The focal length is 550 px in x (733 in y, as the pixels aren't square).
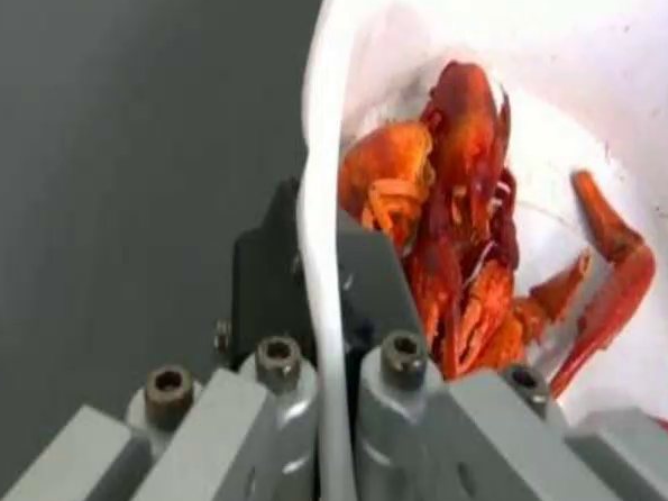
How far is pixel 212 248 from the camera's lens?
0.581 feet

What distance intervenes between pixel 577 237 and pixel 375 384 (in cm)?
15.4

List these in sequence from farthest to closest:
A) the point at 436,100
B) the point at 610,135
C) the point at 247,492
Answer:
the point at 610,135
the point at 436,100
the point at 247,492

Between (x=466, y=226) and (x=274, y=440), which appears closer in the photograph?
(x=274, y=440)

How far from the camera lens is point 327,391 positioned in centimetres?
10.4

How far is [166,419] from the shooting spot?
9.1 centimetres

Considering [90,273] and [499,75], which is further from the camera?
[499,75]

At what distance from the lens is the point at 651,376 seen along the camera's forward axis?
223 millimetres

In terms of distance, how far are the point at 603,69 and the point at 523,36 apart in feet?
0.106

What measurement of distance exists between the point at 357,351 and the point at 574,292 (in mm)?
130

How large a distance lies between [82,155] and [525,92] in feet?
0.564

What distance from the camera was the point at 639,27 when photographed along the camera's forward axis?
0.701ft

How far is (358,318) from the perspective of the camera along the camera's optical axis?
11.2 centimetres

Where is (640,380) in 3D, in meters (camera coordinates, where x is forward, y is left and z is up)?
(0.221, -0.112, -0.036)

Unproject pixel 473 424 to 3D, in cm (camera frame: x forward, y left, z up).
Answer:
(8.4, -2.0, -1.9)

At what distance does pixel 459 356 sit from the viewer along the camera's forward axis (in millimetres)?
170

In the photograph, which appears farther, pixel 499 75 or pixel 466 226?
pixel 499 75

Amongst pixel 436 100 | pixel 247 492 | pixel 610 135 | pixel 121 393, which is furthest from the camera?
pixel 610 135

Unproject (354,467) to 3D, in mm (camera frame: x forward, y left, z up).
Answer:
(106, -3, -31)

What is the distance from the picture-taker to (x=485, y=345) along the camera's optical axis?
0.179 metres

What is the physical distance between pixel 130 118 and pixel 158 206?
0.086ft

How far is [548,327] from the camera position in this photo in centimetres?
20.3
